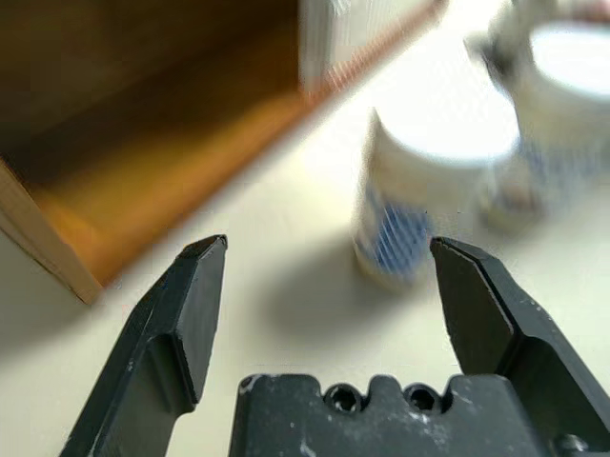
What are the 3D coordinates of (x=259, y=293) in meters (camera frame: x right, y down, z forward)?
(-0.024, 0.034, 0.196)

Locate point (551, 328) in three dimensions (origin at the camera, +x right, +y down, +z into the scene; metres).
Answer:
(0.047, 0.019, 0.072)

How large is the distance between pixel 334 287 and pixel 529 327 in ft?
0.43

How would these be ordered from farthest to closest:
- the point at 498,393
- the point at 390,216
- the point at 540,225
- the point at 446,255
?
the point at 540,225 → the point at 390,216 → the point at 446,255 → the point at 498,393

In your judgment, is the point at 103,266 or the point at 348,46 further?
the point at 348,46

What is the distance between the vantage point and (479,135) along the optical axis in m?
0.14

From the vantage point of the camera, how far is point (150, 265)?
0.20 meters

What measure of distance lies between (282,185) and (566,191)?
0.542 feet

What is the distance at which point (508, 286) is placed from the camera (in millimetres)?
82

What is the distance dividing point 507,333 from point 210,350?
66 mm

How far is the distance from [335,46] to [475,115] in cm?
15.9

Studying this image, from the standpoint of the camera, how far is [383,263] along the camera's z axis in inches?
7.46

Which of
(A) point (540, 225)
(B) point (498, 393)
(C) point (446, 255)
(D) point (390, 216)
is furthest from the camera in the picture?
(A) point (540, 225)

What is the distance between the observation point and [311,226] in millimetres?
223

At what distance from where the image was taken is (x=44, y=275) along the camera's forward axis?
196 mm

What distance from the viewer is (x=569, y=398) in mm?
64

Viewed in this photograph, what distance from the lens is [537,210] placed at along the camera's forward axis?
0.21 m

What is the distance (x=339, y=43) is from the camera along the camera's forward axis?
0.905ft

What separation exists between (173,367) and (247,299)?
12.2 centimetres

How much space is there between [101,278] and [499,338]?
0.606 feet

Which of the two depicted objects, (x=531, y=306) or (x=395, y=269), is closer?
(x=531, y=306)

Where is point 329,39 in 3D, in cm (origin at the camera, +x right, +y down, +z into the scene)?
(1.6, -13.1, 25.7)

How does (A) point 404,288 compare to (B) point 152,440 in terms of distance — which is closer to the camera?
(B) point 152,440
